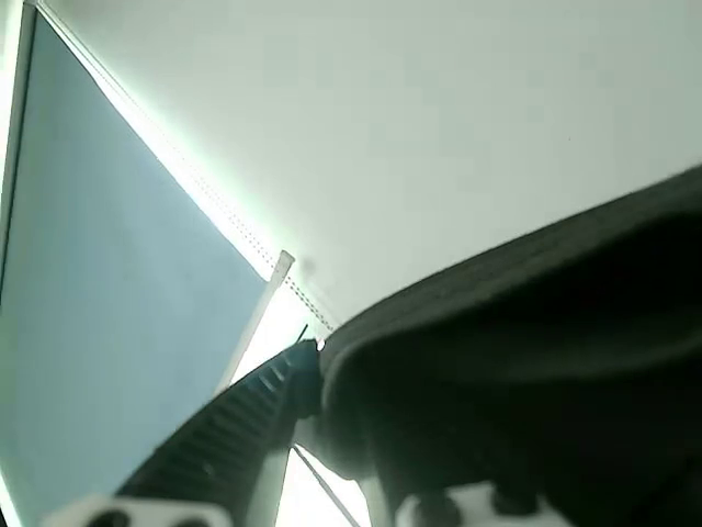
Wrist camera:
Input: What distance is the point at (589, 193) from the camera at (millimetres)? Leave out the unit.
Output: 491
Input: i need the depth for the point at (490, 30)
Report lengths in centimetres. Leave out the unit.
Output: 52.4
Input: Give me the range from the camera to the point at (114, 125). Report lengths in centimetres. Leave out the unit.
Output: 87.8
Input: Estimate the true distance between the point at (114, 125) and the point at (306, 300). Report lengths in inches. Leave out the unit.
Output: 19.3
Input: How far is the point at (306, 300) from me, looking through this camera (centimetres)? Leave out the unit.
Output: 70.8
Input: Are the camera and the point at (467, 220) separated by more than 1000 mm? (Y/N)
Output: N
